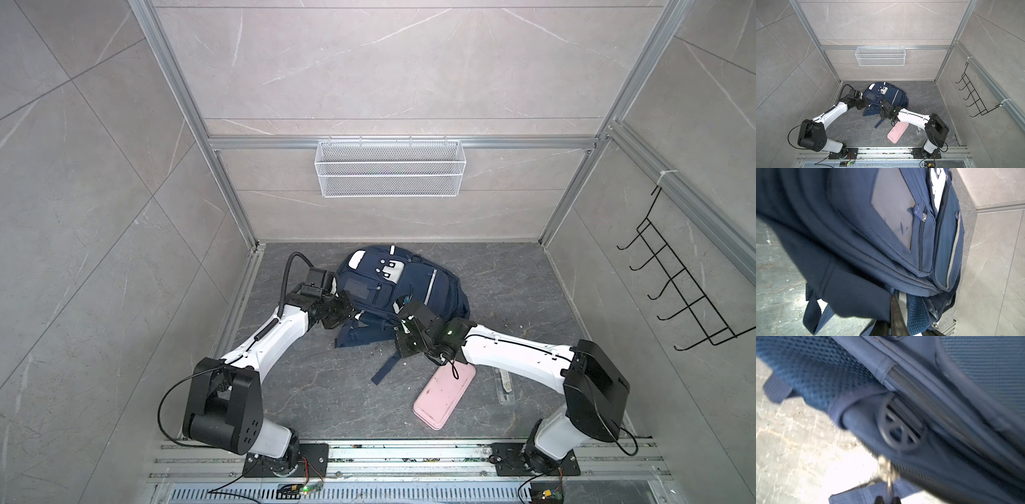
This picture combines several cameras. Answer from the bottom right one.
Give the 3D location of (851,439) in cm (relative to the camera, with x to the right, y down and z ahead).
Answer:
(-5.6, 2.6, 21.3)

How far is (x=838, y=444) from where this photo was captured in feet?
0.708

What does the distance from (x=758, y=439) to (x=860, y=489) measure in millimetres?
192

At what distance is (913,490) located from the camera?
0.588ft

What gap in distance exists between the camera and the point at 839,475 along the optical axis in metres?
0.210

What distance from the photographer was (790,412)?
9.41 inches

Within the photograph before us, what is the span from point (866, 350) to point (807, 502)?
0.714ft

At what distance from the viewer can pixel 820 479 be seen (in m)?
0.215

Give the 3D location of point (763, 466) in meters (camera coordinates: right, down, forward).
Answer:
(-0.200, 0.068, 0.238)

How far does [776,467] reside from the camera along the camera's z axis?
0.232 m

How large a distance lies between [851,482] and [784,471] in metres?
0.111

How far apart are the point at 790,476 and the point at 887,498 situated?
0.206 m

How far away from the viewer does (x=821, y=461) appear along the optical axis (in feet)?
0.715

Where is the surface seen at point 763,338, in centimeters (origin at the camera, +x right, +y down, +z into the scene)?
(-7.5, -4.5, 8.7)

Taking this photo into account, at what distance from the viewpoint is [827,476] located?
21.4 cm

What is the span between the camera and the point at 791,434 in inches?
9.21

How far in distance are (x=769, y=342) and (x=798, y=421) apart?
0.553 feet
